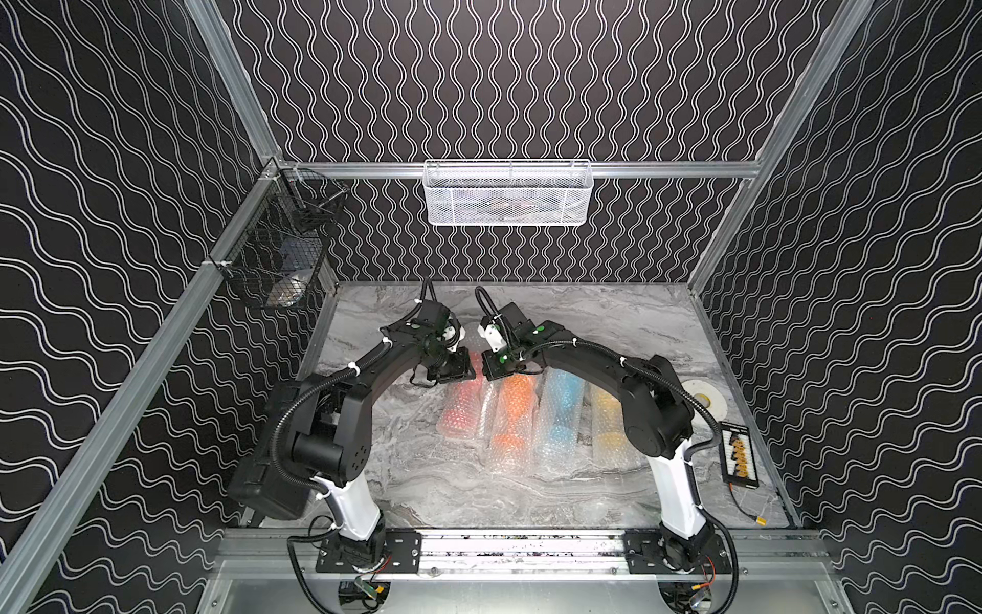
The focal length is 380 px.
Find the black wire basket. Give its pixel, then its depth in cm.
(271, 255), 95.0 cm
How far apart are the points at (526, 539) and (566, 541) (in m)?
0.082
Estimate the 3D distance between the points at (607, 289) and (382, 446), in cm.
81.0
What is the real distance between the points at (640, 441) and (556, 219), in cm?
56.3
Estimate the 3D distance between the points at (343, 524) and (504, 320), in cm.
44.5
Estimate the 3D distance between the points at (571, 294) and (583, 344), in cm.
58.2
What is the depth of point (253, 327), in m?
0.874
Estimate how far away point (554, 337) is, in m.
0.693
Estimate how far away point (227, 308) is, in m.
0.789
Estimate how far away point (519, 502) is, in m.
0.824
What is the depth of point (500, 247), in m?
1.171
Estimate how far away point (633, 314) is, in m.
1.159
